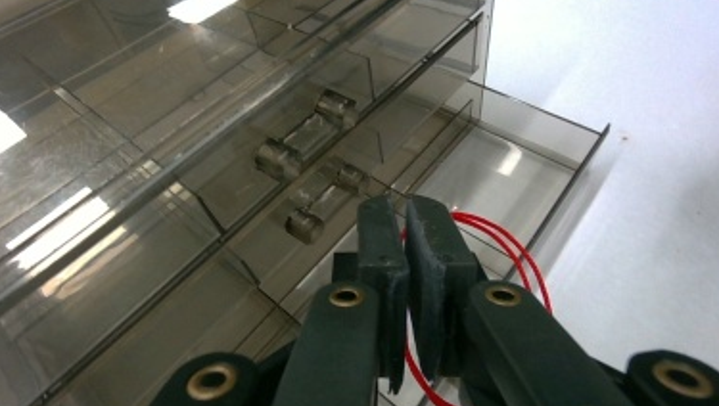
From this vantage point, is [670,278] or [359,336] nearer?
[359,336]

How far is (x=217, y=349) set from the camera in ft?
0.497

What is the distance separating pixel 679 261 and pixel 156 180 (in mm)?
205

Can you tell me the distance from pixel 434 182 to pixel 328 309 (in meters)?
0.162

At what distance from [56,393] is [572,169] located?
227 millimetres

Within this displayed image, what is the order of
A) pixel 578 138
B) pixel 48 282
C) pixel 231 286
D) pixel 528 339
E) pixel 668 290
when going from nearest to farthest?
1. pixel 528 339
2. pixel 48 282
3. pixel 231 286
4. pixel 668 290
5. pixel 578 138

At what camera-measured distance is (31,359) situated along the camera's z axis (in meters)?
0.096

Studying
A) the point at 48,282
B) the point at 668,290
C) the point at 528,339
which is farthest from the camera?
the point at 668,290

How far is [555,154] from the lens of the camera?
0.222 metres

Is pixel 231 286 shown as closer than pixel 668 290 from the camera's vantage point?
Yes

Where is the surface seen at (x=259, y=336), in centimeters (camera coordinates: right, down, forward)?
(-4.0, 5.4, 16.8)

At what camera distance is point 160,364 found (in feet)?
0.431

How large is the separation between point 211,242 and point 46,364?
0.157 ft

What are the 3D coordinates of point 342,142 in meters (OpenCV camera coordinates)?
(-0.006, -0.022, 0.152)

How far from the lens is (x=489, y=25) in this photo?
199mm

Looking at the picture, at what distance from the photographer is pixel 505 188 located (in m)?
0.213

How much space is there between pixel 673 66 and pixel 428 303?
27.0 cm

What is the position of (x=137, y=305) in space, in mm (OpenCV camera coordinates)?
(-60, 28, 113)

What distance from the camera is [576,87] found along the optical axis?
0.251 meters

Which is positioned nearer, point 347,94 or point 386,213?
point 386,213

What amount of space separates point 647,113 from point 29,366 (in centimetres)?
28.7

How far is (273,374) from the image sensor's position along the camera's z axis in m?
0.065

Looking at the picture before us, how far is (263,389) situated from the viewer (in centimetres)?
6.1
